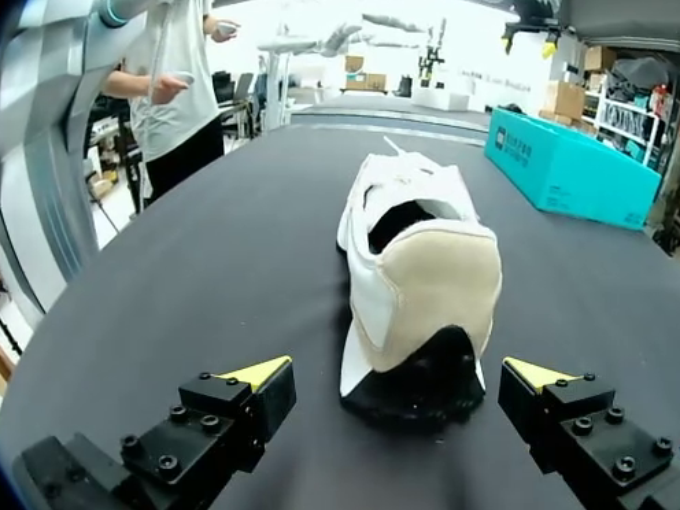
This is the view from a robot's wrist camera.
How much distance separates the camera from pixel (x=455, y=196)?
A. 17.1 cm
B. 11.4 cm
A
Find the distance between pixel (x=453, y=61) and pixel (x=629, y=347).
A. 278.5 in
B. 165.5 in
B
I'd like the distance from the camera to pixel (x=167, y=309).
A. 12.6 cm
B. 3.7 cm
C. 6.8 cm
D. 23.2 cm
D
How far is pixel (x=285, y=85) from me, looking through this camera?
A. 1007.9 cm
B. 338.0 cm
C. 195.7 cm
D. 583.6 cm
C
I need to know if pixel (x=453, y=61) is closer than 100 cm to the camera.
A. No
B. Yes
A
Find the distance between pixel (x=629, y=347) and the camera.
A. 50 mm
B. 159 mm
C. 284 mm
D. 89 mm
B
